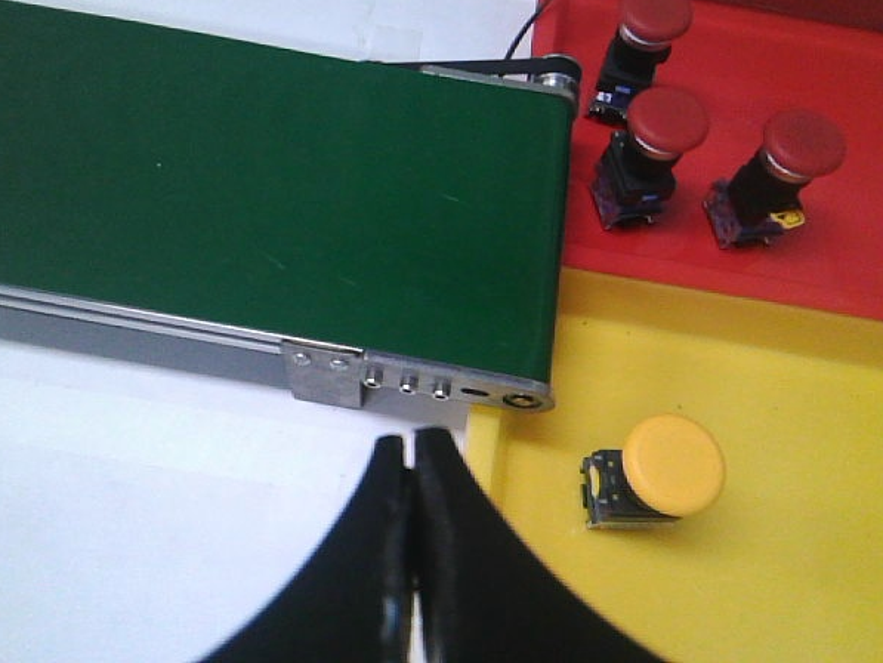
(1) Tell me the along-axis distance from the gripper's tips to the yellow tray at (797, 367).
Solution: 9.4 in
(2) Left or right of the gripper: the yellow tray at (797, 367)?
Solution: right
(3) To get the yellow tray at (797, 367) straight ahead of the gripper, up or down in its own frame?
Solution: down
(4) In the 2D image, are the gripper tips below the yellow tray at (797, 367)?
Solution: yes
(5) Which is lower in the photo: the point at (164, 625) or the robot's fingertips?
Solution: the point at (164, 625)
